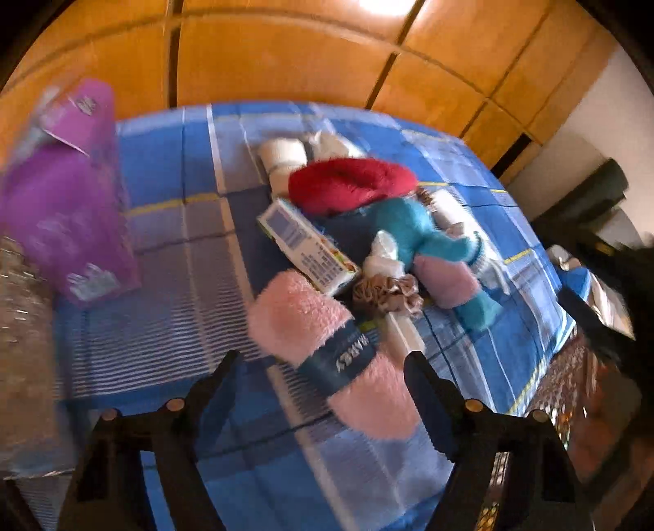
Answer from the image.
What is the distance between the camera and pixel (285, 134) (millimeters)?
274 millimeters.
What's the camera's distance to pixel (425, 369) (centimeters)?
9.0 centimeters.
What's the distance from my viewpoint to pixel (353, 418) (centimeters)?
13.5 centimeters.
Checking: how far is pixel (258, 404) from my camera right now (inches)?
5.5 inches.
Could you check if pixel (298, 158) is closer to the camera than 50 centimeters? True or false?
True.
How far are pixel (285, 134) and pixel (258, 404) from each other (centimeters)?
29.7 centimeters.
